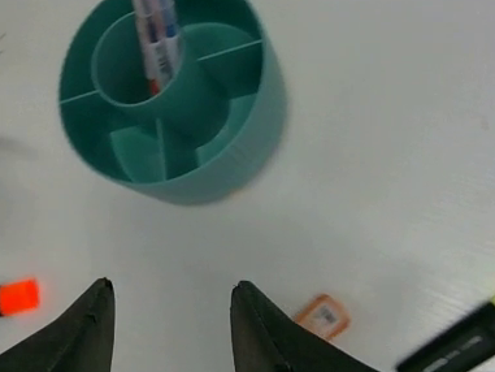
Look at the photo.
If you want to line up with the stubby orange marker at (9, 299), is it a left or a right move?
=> Left.
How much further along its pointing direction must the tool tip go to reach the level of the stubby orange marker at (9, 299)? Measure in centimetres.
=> 15.5 centimetres.
